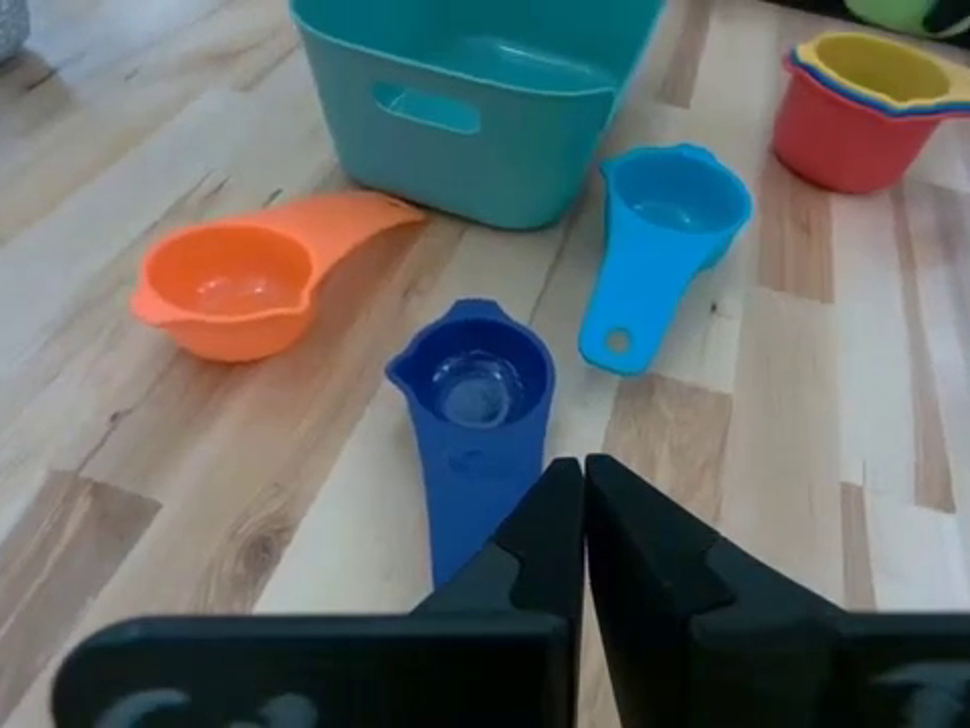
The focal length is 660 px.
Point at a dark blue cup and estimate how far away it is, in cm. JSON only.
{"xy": [471, 373], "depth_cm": 24.7}
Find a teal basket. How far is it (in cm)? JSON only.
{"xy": [467, 83], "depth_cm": 24.8}
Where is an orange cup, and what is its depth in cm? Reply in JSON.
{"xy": [235, 271], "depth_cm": 25.8}
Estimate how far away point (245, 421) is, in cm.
23.4
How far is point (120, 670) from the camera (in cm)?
3.6
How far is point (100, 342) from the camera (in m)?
0.249
